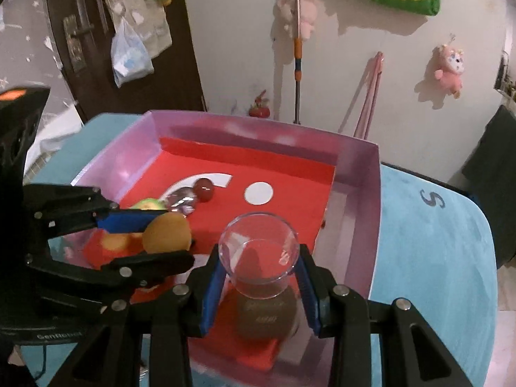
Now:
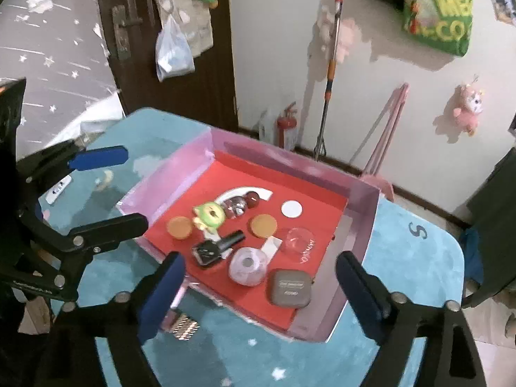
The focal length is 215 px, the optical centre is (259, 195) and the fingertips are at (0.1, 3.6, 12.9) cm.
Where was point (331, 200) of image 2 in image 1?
[313, 174]
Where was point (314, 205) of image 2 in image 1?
[289, 184]
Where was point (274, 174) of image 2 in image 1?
[235, 153]
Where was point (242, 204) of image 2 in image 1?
[192, 198]
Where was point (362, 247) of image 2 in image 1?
[371, 231]
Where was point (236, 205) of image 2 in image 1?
[182, 200]
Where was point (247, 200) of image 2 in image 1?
[198, 191]
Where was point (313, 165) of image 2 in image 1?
[285, 132]
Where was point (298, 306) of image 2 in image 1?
[281, 337]
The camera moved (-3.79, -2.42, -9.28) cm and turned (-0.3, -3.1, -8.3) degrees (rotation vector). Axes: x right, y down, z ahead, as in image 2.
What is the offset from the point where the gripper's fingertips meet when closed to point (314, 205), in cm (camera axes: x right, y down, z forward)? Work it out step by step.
Same point in image 1: (289, 184)
Lens distortion: small
Corrected for the turn = (289, 184) rotated by (0.3, 3.1, 8.3) degrees = (302, 188)
Shift in y = 188 - 205 = -17 px
Pixels from centre = 188 - 195 = -7 px
Depth = (focal length × move down - pixels from centre × move ahead) / shift = (215 × (-2.42) - (-7) × (-9.28)) / (-17) = (-520.3 - 64.96) / (-17) = -585.26 / (-17) = 34.4 cm
Right of the camera ≈ 9.0 cm
Down from the camera ≈ 1.6 cm
Offset = (right, down, depth) - fingertips = (9.0, 1.6, 34.4) - (0.1, 3.6, 12.9) = (8.9, -2.0, 21.5) cm
Between the fingers? no
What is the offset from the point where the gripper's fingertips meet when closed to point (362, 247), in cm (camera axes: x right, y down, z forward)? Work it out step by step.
Same point in image 1: (371, 231)
Lens distortion: too large to triangulate
Estimated depth ≈ 23.8 cm
Right of the camera ≈ 12.7 cm
Down from the camera ≈ 6.5 cm
Offset = (right, down, depth) - fingertips = (12.7, 6.5, 23.8) - (0.1, 3.6, 12.9) = (12.6, 2.9, 10.9) cm
Between the fingers? no
